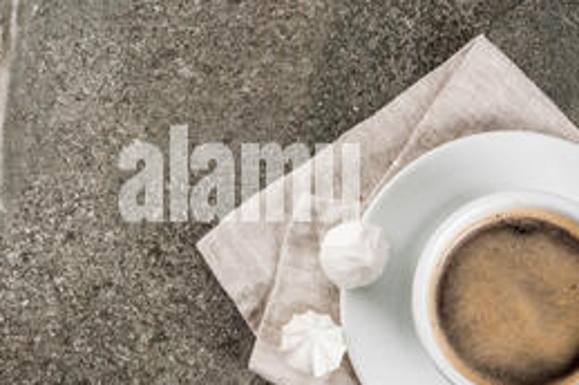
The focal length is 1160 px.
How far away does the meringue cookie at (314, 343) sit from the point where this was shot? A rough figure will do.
About 509 millimeters
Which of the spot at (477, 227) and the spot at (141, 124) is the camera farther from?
The spot at (141, 124)
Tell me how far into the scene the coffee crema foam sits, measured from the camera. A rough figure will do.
About 490 millimeters
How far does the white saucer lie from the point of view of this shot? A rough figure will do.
About 499 millimeters
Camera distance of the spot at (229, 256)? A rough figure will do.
About 540 millimeters
